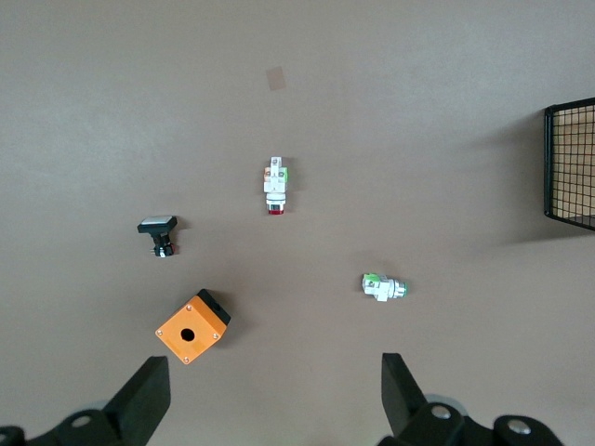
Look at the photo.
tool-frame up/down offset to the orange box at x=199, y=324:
down by 11.6 cm
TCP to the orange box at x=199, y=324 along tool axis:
36.4 cm
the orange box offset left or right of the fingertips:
left by 14.1 cm
